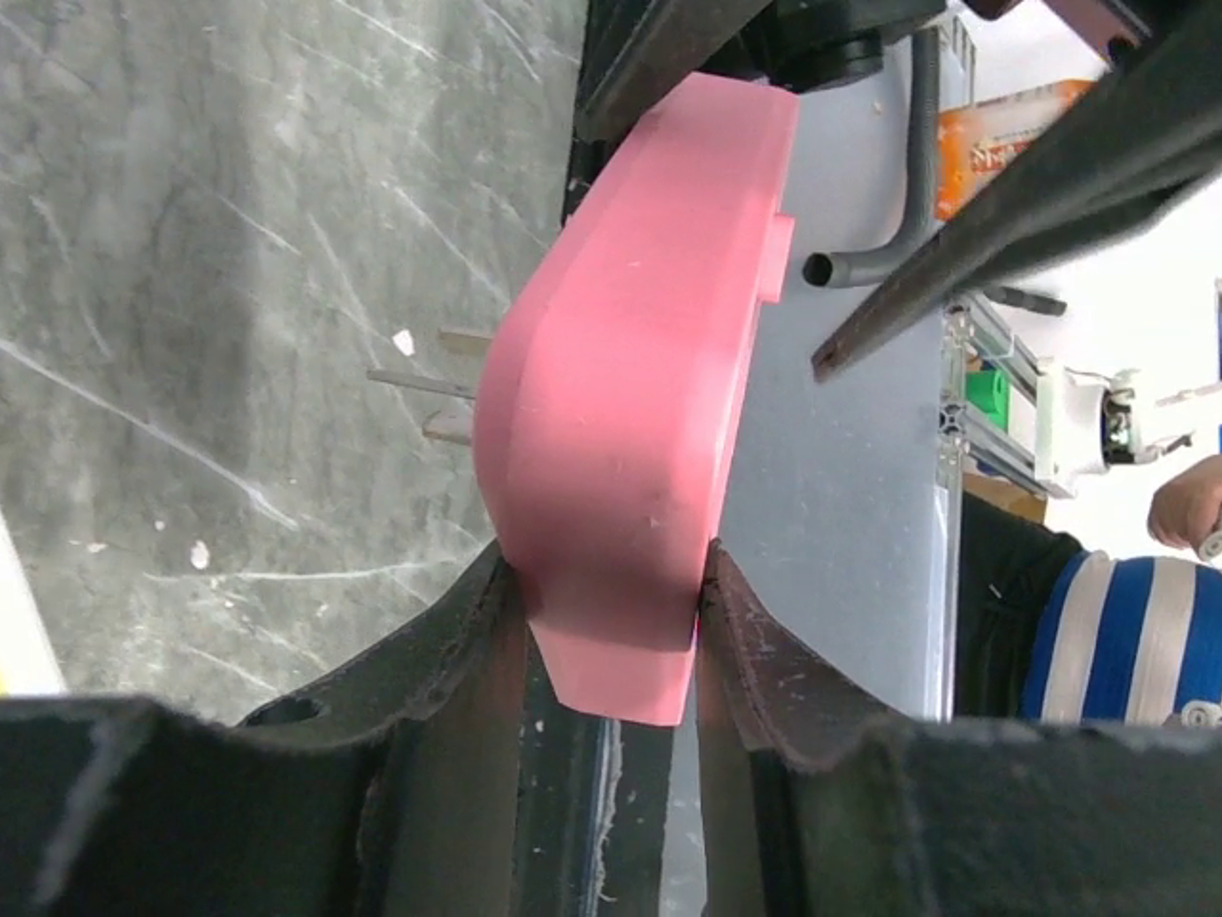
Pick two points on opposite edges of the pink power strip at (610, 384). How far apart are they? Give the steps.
Actual size ≈ 3.0 cm
Edge pixels: (488, 355), (737, 414)
Size in the image = √((737 − 488)² + (414 − 355)²) = 256 px
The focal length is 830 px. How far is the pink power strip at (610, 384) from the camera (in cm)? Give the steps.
Distance from the camera = focal length × actual size ÷ size in the image = 830 × 3.0 ÷ 256 = 9.7 cm
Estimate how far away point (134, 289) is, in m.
0.242
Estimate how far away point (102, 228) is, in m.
0.236
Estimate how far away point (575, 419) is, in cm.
9.6
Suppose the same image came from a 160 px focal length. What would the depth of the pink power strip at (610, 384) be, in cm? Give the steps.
Distance from the camera = focal length × actual size ÷ size in the image = 160 × 3.0 ÷ 256 = 1.9 cm
